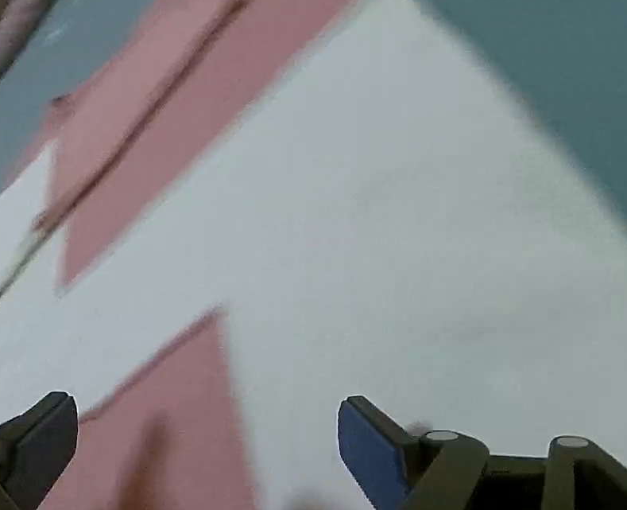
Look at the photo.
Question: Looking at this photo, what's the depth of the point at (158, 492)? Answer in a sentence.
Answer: In camera coordinates, the point at (158, 492) has a depth of 23.3 cm.

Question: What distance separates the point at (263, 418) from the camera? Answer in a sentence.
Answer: The image puts the point at (263, 418) at a depth of 21.6 cm.

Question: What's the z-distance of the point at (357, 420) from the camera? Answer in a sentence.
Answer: By my estimate, the point at (357, 420) is 12.4 cm from the camera.

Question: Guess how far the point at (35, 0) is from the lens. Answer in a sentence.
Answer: The point at (35, 0) sits 96.4 cm from the camera.

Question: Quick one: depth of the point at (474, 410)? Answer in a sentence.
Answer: The point at (474, 410) appears at a camera distance of 16.5 cm.

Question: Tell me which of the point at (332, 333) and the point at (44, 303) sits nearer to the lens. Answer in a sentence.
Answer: Comparing how far the point at (332, 333) and the point at (44, 303) are from the camera, the nearer is the point at (332, 333).

